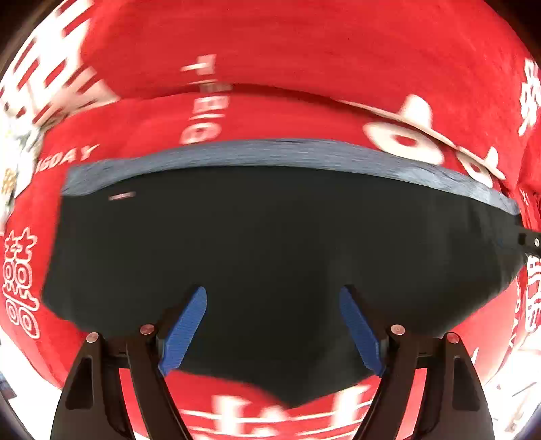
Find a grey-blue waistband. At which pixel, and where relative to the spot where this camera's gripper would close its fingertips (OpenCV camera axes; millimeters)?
(287, 154), offset (14, -100, 41)

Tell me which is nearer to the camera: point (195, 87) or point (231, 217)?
point (231, 217)

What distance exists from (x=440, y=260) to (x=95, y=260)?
0.350m

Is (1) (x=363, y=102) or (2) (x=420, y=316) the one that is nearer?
(2) (x=420, y=316)

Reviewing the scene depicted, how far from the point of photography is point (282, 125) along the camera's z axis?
20.6cm

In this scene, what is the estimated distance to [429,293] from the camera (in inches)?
5.99

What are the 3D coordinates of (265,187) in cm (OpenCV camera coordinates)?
(-0.6, -3.5, 17.0)

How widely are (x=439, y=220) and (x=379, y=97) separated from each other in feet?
0.494

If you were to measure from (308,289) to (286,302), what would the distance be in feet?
0.062

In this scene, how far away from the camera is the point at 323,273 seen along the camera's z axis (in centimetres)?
15.6

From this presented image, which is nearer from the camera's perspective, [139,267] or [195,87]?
[139,267]

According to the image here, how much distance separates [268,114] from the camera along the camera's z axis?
0.210 m

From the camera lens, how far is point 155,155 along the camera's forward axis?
170mm

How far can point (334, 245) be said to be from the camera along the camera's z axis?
0.532 feet

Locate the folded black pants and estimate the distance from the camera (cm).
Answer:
[271, 250], 15.8 cm

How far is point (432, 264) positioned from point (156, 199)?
272 millimetres

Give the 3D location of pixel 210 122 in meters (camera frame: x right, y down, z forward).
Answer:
(-0.069, -0.122, 0.206)

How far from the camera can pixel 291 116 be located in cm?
21.0

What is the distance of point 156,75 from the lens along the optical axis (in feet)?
0.587
